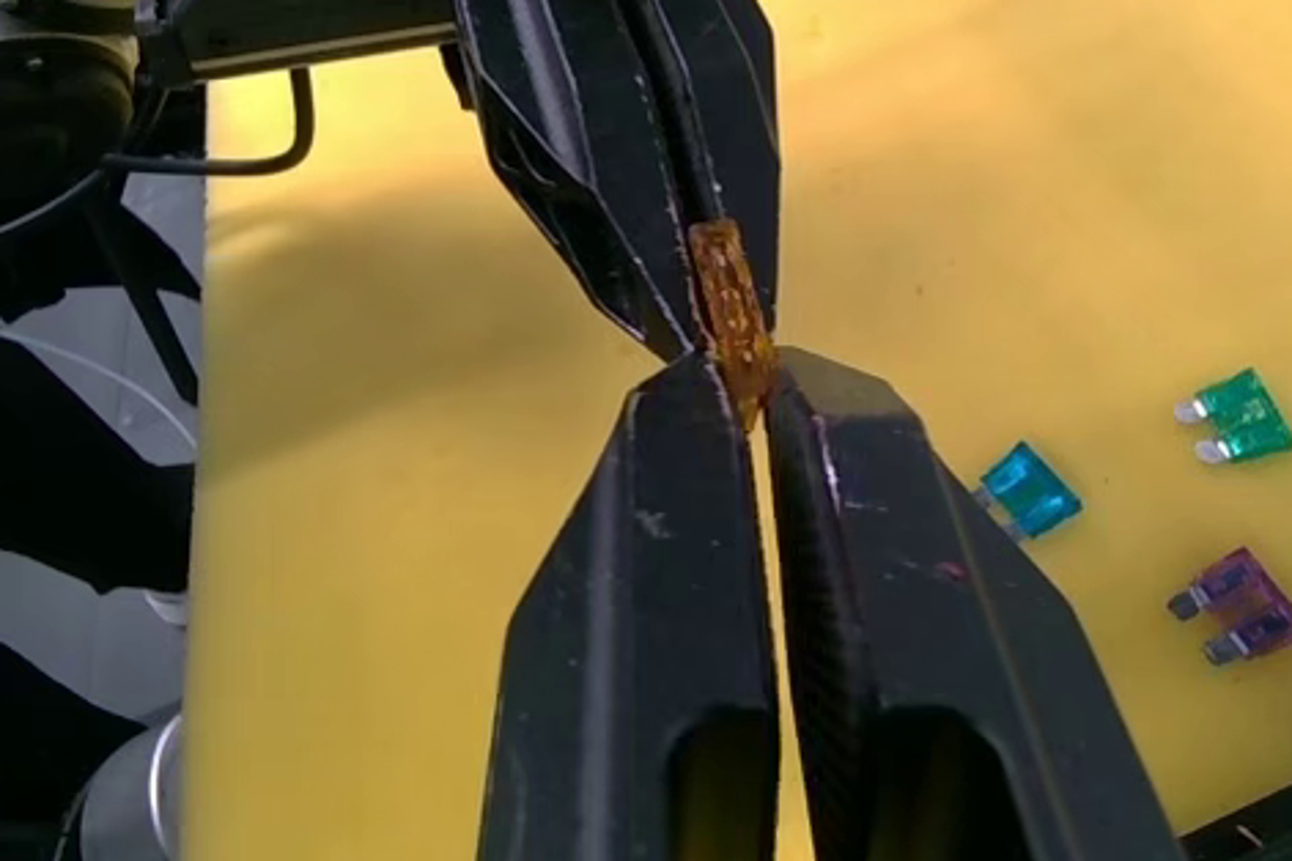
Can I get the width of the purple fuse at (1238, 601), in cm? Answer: 1.7 centimeters
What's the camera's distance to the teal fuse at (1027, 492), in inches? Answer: 8.7 inches
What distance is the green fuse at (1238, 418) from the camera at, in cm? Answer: 22.1 centimeters
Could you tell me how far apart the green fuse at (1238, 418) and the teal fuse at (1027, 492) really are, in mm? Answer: 46 millimeters
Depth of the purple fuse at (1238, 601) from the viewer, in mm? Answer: 199 millimeters
